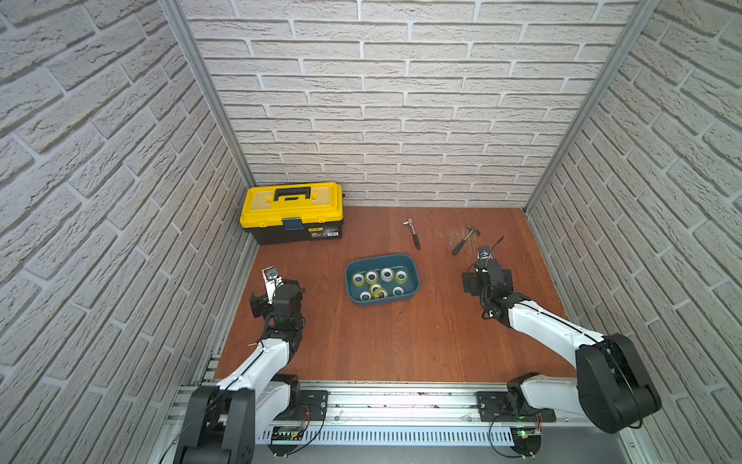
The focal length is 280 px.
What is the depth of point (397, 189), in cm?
119.6
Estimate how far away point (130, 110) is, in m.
0.597
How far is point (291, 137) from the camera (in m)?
1.014
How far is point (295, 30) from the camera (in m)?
0.759
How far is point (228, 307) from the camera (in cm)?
98.3
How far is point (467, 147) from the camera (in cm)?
104.4
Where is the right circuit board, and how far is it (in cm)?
(526, 440), 72.0 cm
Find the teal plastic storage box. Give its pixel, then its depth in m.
(372, 280), 0.978 m
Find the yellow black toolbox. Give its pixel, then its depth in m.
(275, 213), 0.988 m
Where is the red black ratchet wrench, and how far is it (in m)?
(416, 240), 1.110 m
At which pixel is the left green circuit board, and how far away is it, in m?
(278, 433), 0.737 m
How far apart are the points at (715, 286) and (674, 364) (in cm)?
21.3
